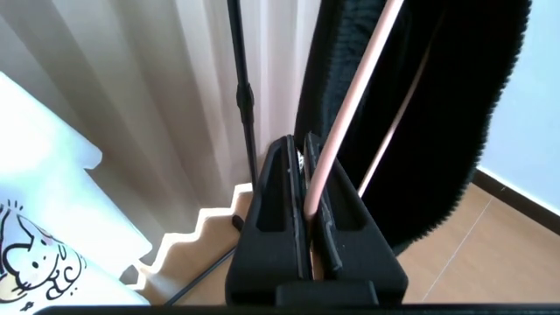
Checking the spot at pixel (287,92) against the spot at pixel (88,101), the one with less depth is the spot at pixel (88,101).
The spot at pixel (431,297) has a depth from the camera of 1066 mm.
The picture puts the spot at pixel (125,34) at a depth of 611 mm.
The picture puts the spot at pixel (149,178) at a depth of 847 mm.
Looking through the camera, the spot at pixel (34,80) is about 547 mm away.
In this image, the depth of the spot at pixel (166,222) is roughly 1077 mm.
